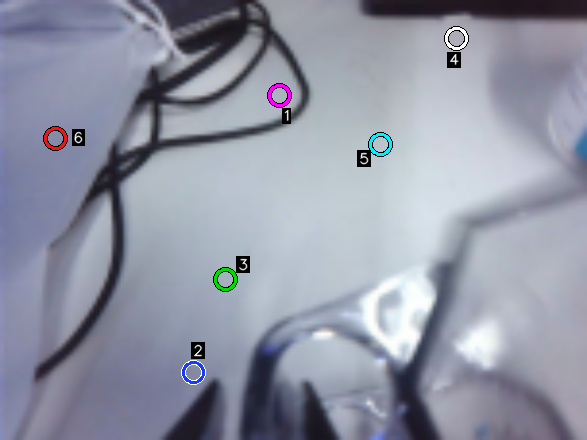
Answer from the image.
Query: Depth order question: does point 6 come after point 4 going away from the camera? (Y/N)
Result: N
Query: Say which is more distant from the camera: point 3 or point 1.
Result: point 1
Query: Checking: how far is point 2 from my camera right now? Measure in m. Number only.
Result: 0.167
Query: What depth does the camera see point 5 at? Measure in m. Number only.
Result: 0.225
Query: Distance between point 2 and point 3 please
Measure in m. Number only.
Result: 0.042
